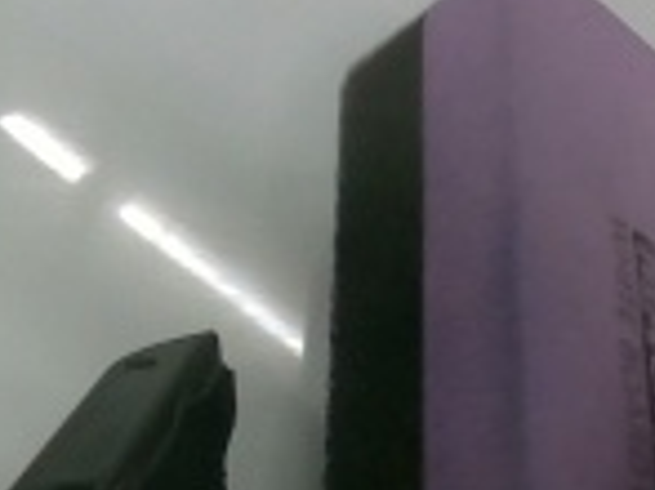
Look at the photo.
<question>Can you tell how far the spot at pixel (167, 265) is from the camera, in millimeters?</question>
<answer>145 mm</answer>
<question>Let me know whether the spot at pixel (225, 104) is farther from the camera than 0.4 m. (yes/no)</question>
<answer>no</answer>
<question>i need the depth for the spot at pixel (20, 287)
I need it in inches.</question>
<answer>5.6 in</answer>
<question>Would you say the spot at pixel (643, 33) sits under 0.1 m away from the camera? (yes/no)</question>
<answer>no</answer>
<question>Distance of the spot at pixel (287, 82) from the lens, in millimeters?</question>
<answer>163 mm</answer>
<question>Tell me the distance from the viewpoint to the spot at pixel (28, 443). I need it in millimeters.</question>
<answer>130 mm</answer>
